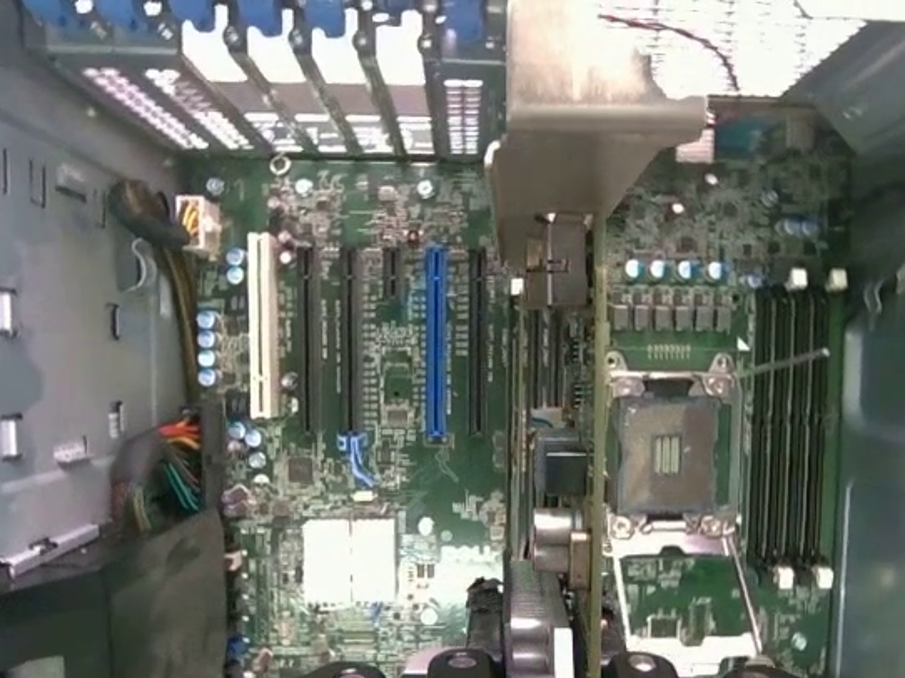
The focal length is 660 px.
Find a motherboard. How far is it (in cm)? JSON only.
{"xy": [374, 536], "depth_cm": 32.3}
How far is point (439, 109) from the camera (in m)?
0.252
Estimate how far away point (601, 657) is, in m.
0.113
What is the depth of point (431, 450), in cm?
32.6
